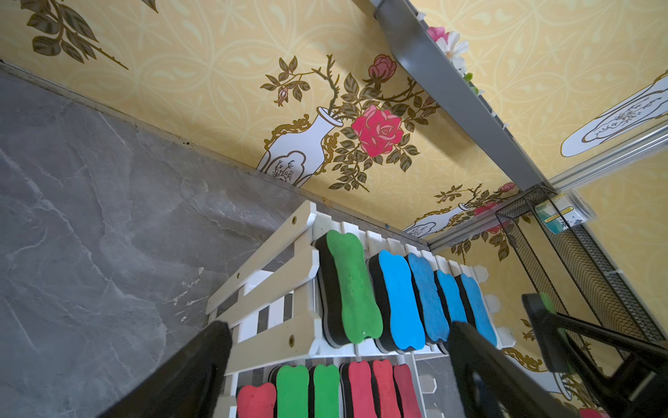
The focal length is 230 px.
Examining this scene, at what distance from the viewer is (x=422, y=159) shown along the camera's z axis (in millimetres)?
590

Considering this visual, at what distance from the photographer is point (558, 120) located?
523 millimetres

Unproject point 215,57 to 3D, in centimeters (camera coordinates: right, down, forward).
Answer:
(-19.2, -21.8, 37.4)

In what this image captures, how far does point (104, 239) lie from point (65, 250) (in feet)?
0.12

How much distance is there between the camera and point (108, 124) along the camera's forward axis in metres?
0.39

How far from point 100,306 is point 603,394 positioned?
526mm

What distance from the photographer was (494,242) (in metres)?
0.78

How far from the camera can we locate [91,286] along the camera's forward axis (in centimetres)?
29.2

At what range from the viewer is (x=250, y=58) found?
14.92 inches

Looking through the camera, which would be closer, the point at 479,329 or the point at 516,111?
the point at 479,329

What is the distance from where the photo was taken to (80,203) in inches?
12.71

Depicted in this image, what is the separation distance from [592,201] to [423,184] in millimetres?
440

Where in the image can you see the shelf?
(267, 289)

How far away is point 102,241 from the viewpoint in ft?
1.04

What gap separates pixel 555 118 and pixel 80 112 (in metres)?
0.92

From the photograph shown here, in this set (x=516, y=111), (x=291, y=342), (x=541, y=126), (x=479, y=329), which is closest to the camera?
(x=291, y=342)

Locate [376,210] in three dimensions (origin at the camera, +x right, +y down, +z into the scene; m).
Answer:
(0.132, 0.024, 0.753)

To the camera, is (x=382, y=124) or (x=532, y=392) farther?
(x=382, y=124)
